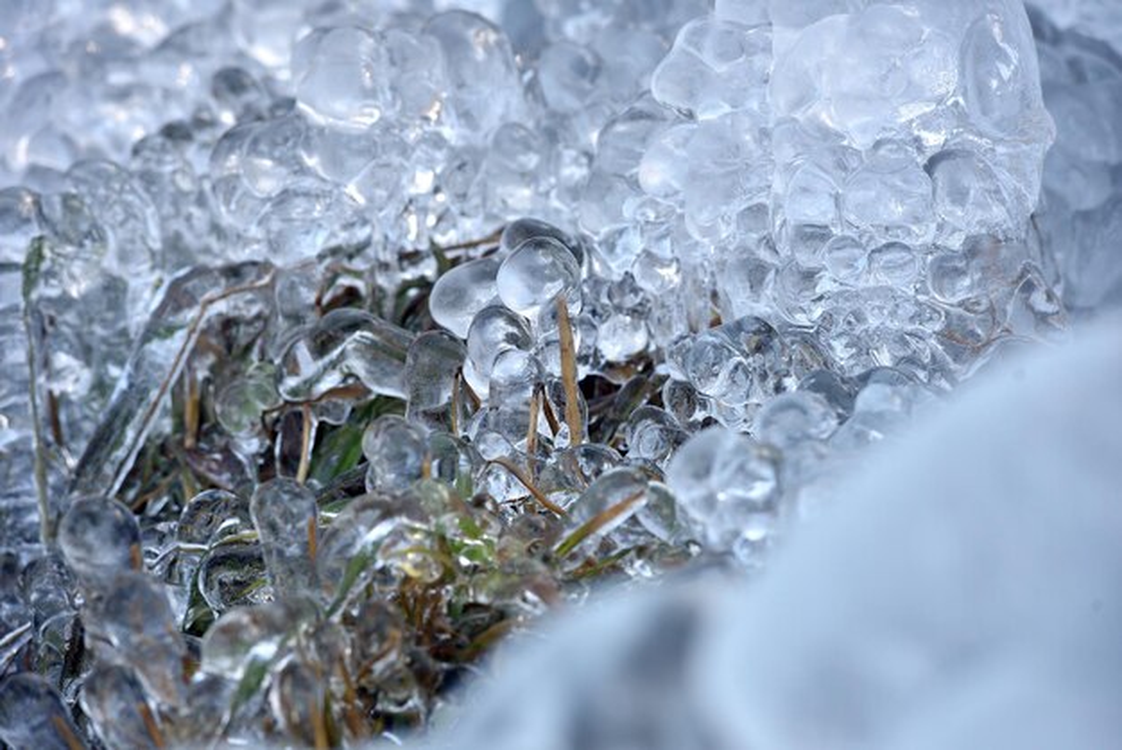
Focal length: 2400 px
**What distance separates the brown dry stalk located at column 180, row 368 from the camera, in m? Number only.**
0.622

**Estimate the distance between the camera and the clear ice bead located at column 726, row 488. Report lengths in m. Number only.**
0.460

**Has the translucent ice chunk located at column 160, row 366 got more than 0.3 meters of space between it and the camera? Return a boolean.**
true

**Measure how far the clear ice bead located at column 726, row 488 and the translucent ice chunk located at column 160, row 366 are from each other. Report lengths in m. Number only.**
0.214

**How far into the scene is the point at column 1004, row 551, counting from the camera, in m? Number only.**
0.393

**So how far is the brown dry stalk located at column 180, row 368 from the point at column 522, row 551, in m? Number only.**
0.169

**From where this photo was taken, how far away is the point at column 348, row 230, in m? Number only.**
0.627

